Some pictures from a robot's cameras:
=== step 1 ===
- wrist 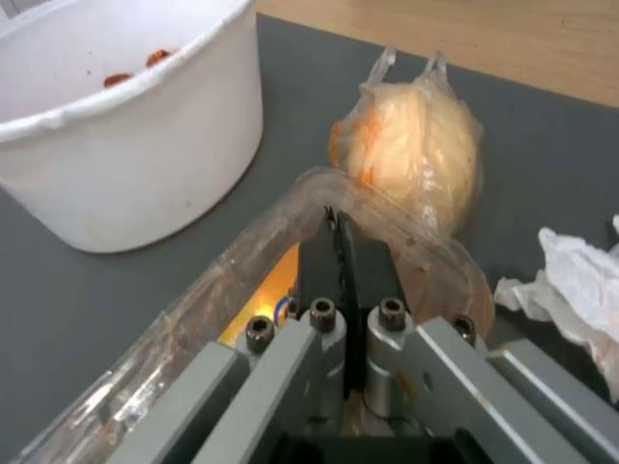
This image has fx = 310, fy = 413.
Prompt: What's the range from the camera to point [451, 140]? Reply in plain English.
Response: The scene depth at point [451, 140] is 0.171m.

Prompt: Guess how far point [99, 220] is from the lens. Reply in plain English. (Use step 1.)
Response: Relative to the camera, point [99, 220] sits at a depth of 0.200m.

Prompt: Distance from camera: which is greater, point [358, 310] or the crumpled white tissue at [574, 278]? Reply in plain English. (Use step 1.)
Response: In terms of distance to the camera, between point [358, 310] and the crumpled white tissue at [574, 278] the larger belongs to the crumpled white tissue at [574, 278].

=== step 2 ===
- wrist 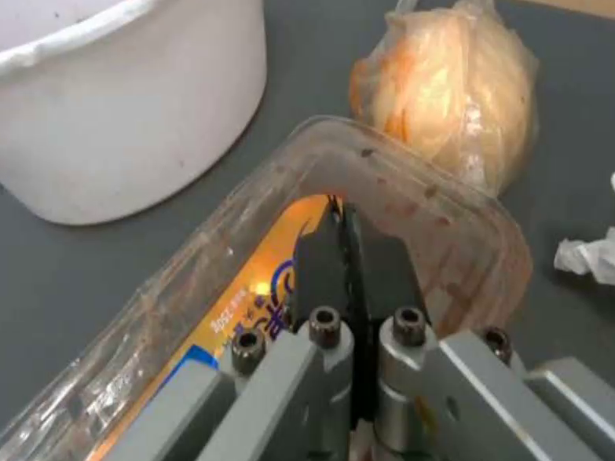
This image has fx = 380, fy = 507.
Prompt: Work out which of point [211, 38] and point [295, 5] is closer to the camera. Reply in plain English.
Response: In the depth comparison of point [211, 38] and point [295, 5], the closer one is point [211, 38].

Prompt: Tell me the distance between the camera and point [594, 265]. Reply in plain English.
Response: The image puts point [594, 265] at a depth of 0.140m.

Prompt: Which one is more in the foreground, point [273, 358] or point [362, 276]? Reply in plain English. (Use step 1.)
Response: Of point [273, 358] and point [362, 276], nearest the camera position is point [273, 358].

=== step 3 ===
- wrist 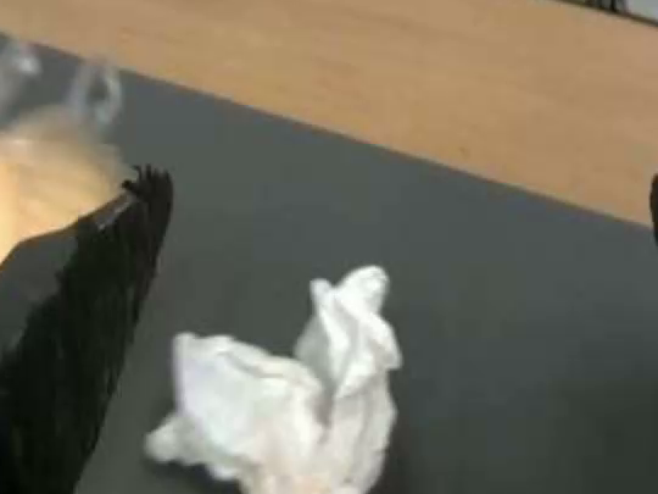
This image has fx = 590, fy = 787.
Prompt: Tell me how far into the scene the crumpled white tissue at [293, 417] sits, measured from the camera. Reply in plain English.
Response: Relative to the camera, the crumpled white tissue at [293, 417] sits at a depth of 0.182m.

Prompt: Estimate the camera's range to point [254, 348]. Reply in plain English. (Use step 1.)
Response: The distance between the camera and point [254, 348] comes out to 0.089m.

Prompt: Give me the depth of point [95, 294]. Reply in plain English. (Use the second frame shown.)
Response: Relative to the camera, point [95, 294] sits at a depth of 0.201m.

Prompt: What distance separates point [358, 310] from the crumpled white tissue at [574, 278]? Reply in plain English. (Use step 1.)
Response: Taking depth into account, point [358, 310] and the crumpled white tissue at [574, 278] are 0.096m apart.

